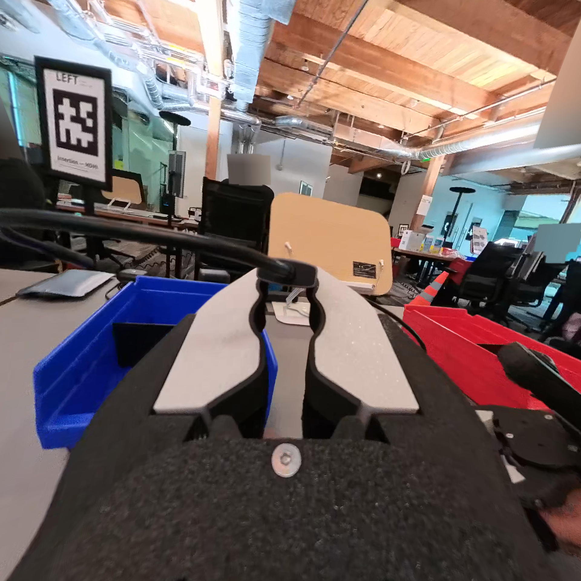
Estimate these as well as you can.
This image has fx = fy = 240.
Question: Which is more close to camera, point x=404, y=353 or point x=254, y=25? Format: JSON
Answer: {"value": "point x=404, y=353"}

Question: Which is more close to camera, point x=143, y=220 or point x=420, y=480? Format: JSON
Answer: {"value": "point x=420, y=480"}

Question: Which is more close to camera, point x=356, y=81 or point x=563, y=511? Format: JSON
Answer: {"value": "point x=563, y=511"}

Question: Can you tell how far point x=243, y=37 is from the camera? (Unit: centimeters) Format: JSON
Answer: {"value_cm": 258}

